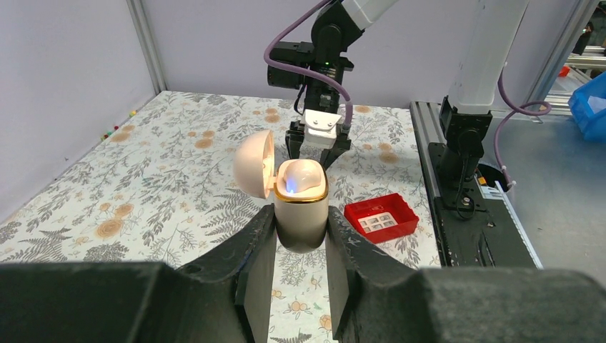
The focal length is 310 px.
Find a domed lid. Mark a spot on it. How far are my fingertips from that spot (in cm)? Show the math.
Where the fingertips would meet: pixel (299, 213), depth ≈ 14.9 cm
Domed lid: pixel (253, 160), depth ≈ 11.5 cm
Forward = object depth - fingertip depth = 11.5 - 14.9 = -3.4 cm
Right of the fingertips ≈ -1.7 cm
Down from the fingertips ≈ -2.4 cm
Straight-line distance = √(forward² + right² + down²) = √((-3.4)² + (-1.7)² + (-2.4)²) = 4.5 cm
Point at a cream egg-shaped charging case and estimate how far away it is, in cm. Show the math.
Position in the image: (297, 182)
Edges: (249, 135), (324, 235)
Span in pixels = √((324 - 249)² + (235 - 135)²) = 125 px
Actual span ≈ 5.1 cm
Distance = focal length · actual span / span in pixels = 310 · 5.1 / 125 = 12.6 cm
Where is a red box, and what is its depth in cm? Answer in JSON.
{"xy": [390, 204], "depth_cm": 52.0}
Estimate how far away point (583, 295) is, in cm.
3.2
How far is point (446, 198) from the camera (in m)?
0.538
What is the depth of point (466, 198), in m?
0.536
